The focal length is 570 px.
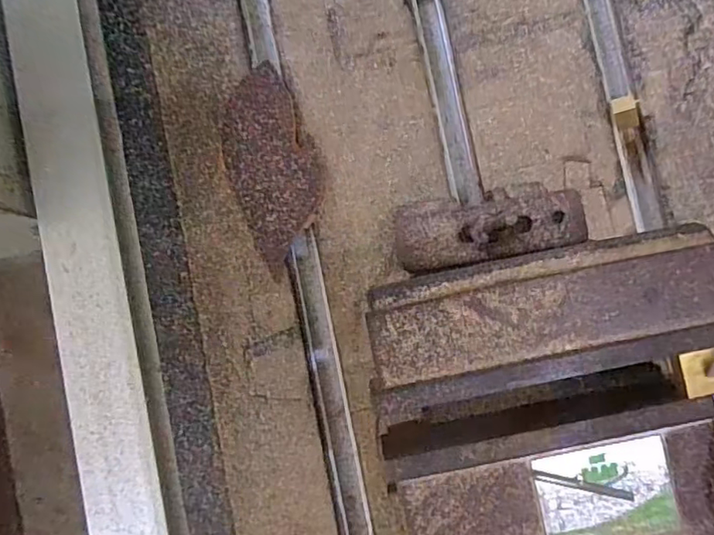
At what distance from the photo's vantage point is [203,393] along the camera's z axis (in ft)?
1.042

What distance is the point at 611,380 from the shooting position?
246mm

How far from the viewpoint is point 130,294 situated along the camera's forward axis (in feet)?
1.078

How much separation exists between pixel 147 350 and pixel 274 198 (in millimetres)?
114

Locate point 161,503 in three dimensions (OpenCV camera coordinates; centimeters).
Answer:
(-11.1, 13.5, 32.3)

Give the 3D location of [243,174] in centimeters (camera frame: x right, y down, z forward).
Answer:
(-6.4, -5.3, 31.9)

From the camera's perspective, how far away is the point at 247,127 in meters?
0.321

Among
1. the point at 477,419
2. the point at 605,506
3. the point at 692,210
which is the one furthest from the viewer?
the point at 692,210

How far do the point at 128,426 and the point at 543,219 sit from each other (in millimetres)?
257

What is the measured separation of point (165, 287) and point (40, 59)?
15.9 cm

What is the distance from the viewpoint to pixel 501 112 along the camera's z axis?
12.88 inches

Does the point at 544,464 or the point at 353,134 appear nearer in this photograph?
the point at 544,464

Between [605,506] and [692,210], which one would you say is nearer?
[605,506]

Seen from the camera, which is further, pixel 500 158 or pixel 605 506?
pixel 500 158

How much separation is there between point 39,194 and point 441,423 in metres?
0.266

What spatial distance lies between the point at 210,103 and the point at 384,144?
10.2cm

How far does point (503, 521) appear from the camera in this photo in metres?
0.211

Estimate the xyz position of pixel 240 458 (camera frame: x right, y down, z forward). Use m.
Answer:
(-0.065, 0.106, 0.316)

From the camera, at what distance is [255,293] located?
0.322m

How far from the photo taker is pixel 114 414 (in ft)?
1.063

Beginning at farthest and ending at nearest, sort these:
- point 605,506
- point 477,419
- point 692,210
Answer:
1. point 692,210
2. point 477,419
3. point 605,506

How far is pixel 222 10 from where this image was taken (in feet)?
1.089

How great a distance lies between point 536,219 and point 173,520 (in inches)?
10.26
